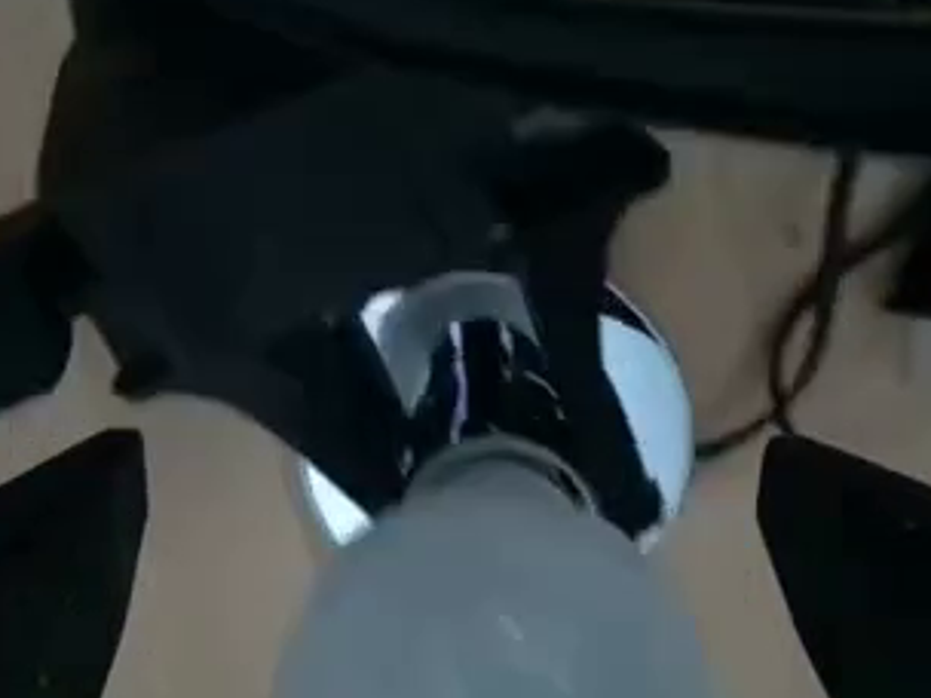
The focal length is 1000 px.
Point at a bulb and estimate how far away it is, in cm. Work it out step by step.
Position in the image: (491, 678)
Opposite edges: (289, 647), (696, 647)
Size in pixels = 696 − 289 = 407 px
Real size ≈ 5.1 cm
Distance = focal length × real size ÷ size in pixels = 1000 × 5.1 ÷ 407 = 12.5 cm
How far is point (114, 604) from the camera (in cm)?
9.4
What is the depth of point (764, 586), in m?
0.27
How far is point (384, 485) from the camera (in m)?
0.21
